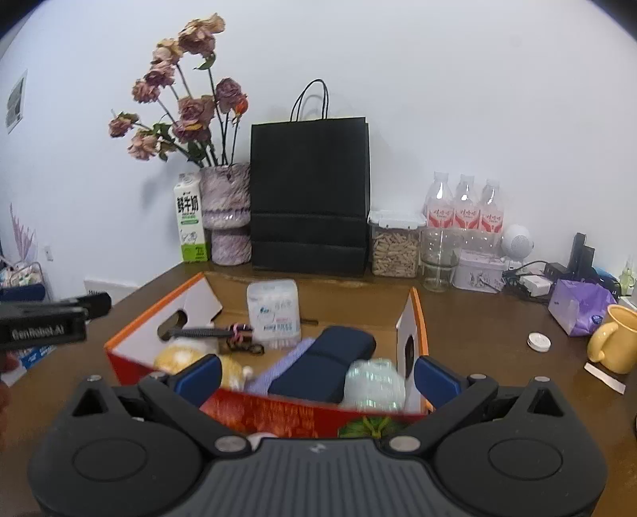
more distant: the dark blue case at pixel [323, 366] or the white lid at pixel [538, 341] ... The white lid.
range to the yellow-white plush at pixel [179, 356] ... 28.1 cm.
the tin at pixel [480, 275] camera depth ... 54.3 cm.
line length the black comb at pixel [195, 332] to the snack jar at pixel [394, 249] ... 42.4 cm.
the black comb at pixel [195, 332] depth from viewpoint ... 32.9 cm.
